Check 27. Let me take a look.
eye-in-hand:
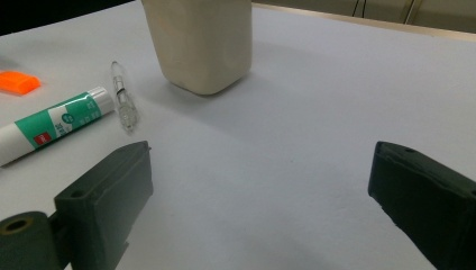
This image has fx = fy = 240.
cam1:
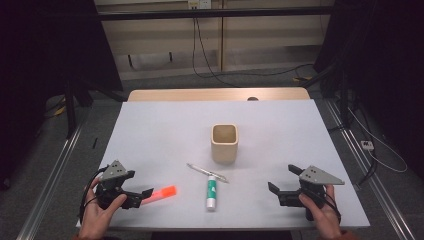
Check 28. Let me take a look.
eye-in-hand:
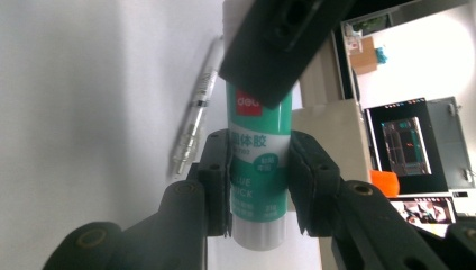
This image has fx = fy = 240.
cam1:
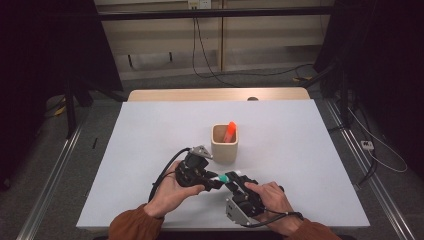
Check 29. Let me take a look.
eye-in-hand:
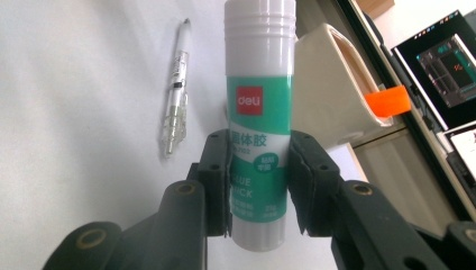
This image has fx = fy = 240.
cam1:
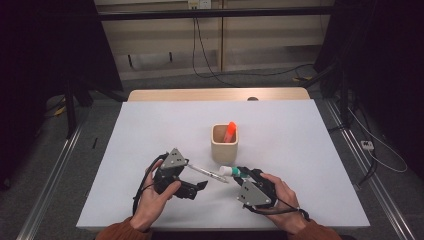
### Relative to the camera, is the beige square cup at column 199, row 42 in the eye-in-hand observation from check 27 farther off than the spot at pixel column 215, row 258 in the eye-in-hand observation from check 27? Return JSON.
{"value": true}

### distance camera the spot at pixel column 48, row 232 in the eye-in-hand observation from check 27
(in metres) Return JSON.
{"value_m": 0.050}

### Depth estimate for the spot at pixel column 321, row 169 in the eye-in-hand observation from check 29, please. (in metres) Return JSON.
{"value_m": 0.074}

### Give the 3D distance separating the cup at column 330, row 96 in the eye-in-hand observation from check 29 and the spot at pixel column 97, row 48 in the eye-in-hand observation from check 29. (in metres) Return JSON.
{"value_m": 0.154}

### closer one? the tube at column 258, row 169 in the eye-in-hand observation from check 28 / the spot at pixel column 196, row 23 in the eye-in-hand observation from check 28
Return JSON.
{"value": "tube at column 258, row 169 in the eye-in-hand observation from check 28"}

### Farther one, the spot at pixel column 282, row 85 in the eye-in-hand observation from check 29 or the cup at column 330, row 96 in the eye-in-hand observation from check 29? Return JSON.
{"value": "cup at column 330, row 96 in the eye-in-hand observation from check 29"}

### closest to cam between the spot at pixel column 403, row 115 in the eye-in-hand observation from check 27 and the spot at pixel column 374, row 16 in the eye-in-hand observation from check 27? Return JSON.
{"value": "spot at pixel column 403, row 115 in the eye-in-hand observation from check 27"}

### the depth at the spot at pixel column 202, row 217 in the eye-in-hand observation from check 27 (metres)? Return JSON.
{"value_m": 0.147}

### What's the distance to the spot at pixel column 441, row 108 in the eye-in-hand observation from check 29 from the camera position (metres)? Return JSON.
{"value_m": 1.408}

